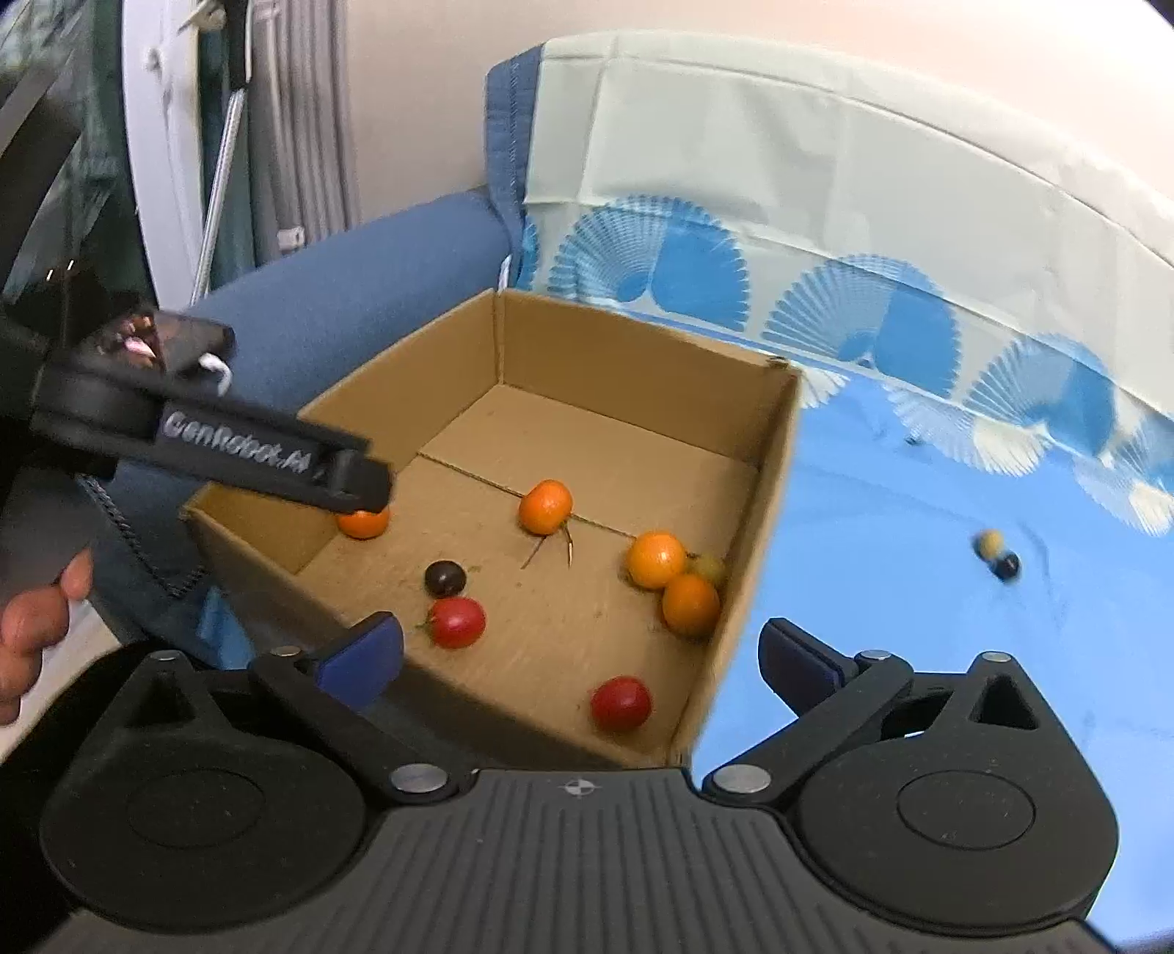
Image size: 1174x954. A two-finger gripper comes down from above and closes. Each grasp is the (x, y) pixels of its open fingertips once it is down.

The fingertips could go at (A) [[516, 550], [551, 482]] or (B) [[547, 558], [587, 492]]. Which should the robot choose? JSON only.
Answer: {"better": "A", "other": "slips"}

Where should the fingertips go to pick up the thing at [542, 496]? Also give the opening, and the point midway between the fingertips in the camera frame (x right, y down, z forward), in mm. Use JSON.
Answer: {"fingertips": [[505, 516], [584, 518]], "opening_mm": 57, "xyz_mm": [-26, 19, 396]}

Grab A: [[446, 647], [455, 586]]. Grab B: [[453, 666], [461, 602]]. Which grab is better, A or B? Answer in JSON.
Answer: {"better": "B", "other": "blocked"}

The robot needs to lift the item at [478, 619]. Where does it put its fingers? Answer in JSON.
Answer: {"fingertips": [[412, 630], [505, 630]]}

